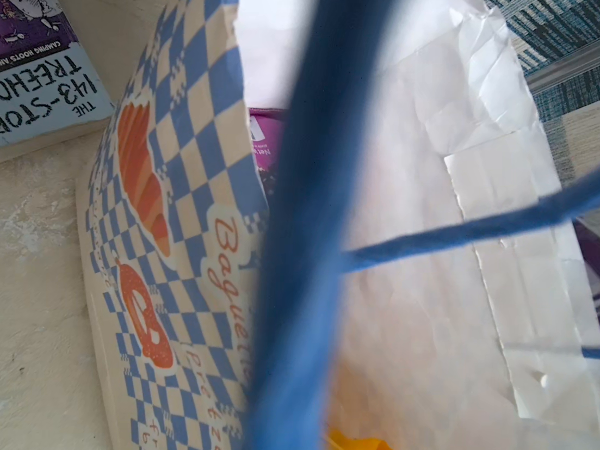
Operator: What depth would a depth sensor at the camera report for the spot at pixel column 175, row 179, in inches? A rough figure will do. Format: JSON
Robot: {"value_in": 5}
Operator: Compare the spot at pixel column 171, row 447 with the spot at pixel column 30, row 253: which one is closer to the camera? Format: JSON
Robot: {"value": "spot at pixel column 171, row 447"}
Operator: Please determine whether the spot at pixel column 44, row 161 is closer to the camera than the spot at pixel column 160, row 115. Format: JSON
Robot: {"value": false}
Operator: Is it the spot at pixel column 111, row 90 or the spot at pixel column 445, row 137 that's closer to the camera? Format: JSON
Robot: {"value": "spot at pixel column 445, row 137"}
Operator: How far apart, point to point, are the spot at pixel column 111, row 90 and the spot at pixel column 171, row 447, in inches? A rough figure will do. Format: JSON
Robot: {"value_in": 12}
